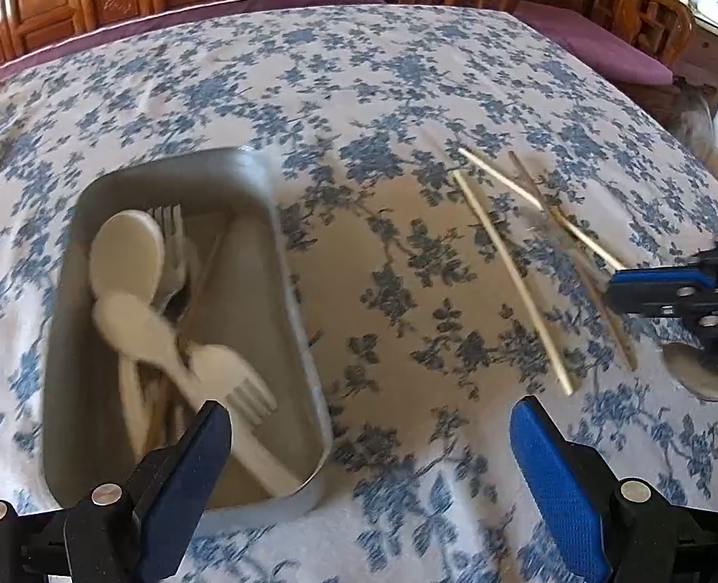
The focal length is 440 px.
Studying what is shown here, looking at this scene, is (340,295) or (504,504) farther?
(340,295)

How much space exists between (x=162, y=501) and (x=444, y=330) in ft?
0.639

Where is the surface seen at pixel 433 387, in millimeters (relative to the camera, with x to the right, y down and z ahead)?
(39, 51, 223)

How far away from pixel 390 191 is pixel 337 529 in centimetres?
23.2

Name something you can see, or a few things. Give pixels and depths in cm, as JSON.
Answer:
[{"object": "grey tray", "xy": [261, 311], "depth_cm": 24.6}, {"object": "blue-flowered cloth", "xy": [374, 106], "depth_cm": 39.7}]

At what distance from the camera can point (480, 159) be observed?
1.157ft

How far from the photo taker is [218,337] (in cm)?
23.4

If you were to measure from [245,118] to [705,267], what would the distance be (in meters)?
0.382

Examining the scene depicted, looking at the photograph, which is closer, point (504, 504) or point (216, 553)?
point (216, 553)

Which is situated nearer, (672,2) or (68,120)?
(68,120)

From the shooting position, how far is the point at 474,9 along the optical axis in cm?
67.1

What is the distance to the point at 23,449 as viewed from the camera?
0.179 meters

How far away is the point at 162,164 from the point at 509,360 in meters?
0.243

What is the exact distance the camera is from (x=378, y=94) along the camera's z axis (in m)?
0.408

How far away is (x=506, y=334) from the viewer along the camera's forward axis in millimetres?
246

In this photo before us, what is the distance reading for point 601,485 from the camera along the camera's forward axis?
0.074 metres

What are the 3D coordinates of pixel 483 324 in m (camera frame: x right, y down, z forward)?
(0.074, 0.020, 0.250)

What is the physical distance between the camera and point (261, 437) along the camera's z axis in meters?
0.202
